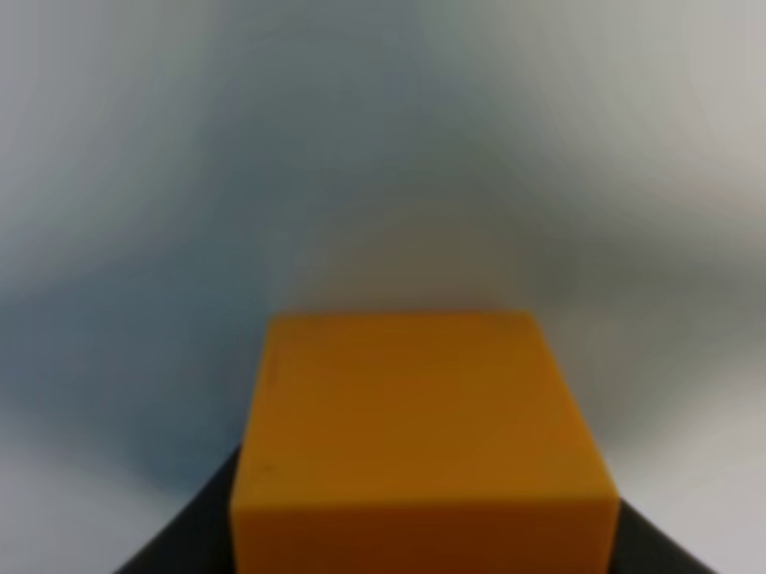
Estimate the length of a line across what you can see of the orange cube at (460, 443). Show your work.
True span: about 4.0 cm
Edges: (244, 443), (594, 443)
Span in the image = 594 - 244 = 350 px
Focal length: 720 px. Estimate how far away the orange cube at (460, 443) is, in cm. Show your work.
Distance = focal length * true span / span in the image = 720 * 4.0 / 350 = 8.2 cm
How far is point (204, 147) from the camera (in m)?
0.096
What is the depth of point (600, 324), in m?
0.116
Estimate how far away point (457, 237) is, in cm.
10.6
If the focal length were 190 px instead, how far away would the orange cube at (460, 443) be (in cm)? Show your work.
Distance = focal length * true span / span in the image = 190 * 4.0 / 350 = 2.2 cm
